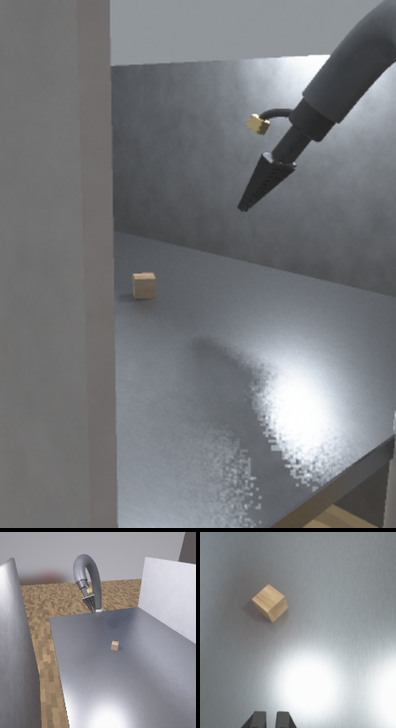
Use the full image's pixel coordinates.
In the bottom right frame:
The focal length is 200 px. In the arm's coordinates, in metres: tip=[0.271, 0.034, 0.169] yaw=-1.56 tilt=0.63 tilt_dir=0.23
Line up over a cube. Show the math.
Cube: at (270, 603)
Spot straight below the gripper: (301, 720)
Offset right in the picture ≈ -0.042 m
Offset up in the picture ≈ 0.164 m
Picture right, in the arm's axes = (cos(yaw), sin(yaw)) = (cos(-1.56), sin(-1.56)) = (0.011, -1.000)
Picture up, in the arm's axes = (-sin(yaw), cos(yaw)) = (1.000, 0.011)
Move = offset right × picture right + offset up × picture up = -0.042 × (0.011, -1.000) + 0.164 × (1.000, 0.011) = (0.164, 0.044) m
Target = tip + move = (0.271, 0.034) + (0.164, 0.044) = (0.435, 0.078) m
Distance to move = √(0.164² + 0.044²) = 0.170 m
Lined up to begin with (within 0.02 m)? 0.170 ≥ 0.02, so no
